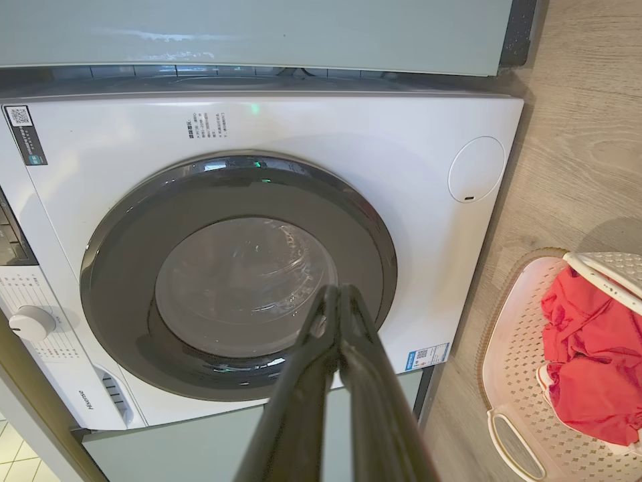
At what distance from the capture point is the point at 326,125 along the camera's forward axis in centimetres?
45.4

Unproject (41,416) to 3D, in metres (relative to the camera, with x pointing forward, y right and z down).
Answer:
(0.573, -0.488, 0.306)

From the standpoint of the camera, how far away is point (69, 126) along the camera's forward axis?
39.6 centimetres

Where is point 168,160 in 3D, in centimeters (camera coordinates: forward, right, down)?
(42.8, -19.6, -10.3)

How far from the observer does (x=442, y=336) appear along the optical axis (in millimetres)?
737

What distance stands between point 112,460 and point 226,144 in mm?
722

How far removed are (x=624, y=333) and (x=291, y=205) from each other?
430 millimetres

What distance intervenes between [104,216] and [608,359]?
2.150 ft

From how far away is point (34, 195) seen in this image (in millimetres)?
424

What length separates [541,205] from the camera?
1.715 feet

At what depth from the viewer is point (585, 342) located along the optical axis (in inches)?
15.27

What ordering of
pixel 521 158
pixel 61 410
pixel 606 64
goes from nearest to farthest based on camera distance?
pixel 606 64, pixel 521 158, pixel 61 410

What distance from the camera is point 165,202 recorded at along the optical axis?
16.75 inches

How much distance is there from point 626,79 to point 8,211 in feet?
2.634

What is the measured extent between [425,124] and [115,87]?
41.9 cm

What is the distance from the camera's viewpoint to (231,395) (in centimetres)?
61.6

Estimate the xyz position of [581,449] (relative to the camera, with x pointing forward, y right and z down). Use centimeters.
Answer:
(40.3, 33.9, 27.2)

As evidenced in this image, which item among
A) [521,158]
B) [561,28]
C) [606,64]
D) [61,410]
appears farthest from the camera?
[61,410]

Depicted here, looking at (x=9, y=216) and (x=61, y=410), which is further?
(x=61, y=410)

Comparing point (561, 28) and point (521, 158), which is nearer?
point (561, 28)

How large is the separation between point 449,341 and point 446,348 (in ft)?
0.065

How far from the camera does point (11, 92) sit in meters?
0.395
